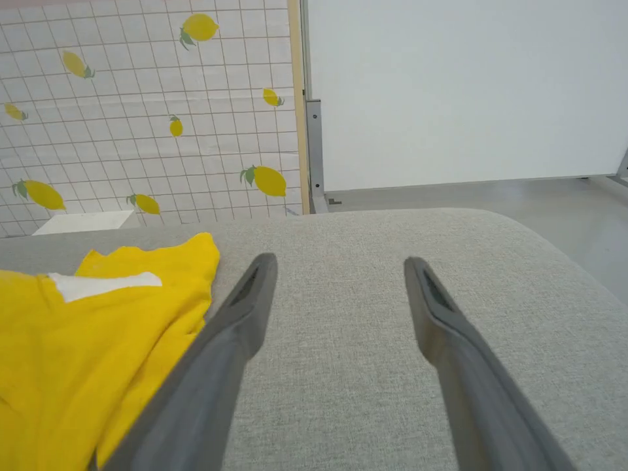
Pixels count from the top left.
- the garment at column 67, row 339 depth (from camera): 17.6 centimetres
- distance from camera to the surface at column 602, row 180: 120.6 centimetres
- depth of the surface at column 360, row 234: 35.8 centimetres
- Distance (the garment at column 67, row 339, the surface at column 297, row 47): 70.7 centimetres
